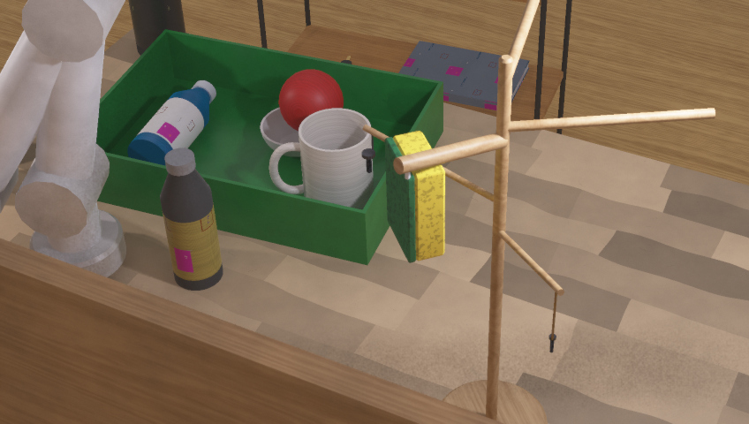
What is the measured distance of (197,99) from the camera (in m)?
1.56

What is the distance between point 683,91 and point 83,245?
2.14 m

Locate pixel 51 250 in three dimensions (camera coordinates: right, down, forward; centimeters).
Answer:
(-35.2, 4.2, 138.6)

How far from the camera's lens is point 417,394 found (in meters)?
0.70

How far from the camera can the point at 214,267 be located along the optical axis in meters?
1.37

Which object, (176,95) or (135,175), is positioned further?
(176,95)

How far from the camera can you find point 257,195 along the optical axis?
139.8 cm

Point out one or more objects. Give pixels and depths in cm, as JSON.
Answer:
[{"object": "bottle", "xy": [174, 124], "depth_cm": 152.3}, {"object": "mug", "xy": [330, 167], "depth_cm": 139.9}]

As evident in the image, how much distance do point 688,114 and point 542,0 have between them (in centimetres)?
143.1

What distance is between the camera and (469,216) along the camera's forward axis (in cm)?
146.1

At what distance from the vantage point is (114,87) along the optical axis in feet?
5.09

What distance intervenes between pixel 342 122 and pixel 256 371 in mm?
750

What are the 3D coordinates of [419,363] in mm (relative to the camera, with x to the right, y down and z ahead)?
(46, 153, 1289)

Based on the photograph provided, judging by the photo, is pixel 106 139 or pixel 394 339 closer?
pixel 394 339

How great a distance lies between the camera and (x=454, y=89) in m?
2.65

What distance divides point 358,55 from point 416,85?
1.26m

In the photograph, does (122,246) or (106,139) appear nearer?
(122,246)

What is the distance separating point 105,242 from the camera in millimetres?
1394
